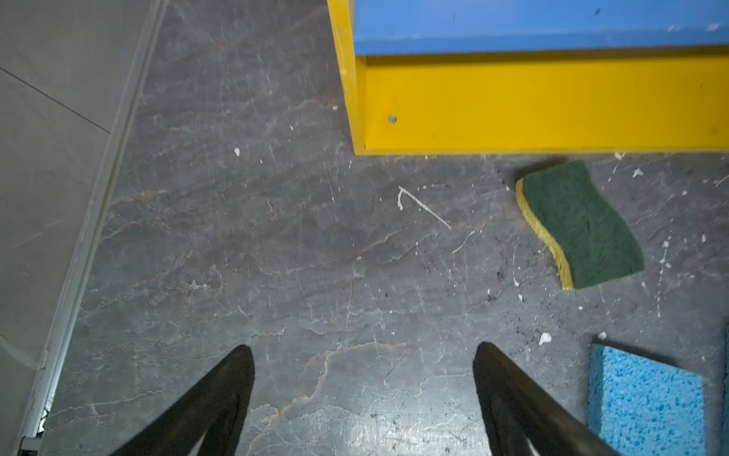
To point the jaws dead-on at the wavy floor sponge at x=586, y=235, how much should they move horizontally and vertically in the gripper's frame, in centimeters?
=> Right 21.0cm, down 3.4cm.
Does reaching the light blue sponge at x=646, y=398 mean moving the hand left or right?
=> Right.
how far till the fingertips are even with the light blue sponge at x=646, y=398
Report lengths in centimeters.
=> 6.3cm.
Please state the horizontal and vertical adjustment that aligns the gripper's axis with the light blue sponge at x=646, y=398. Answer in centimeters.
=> Right 23.5cm, down 13.2cm.
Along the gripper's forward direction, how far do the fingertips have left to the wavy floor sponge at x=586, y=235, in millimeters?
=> 145mm.
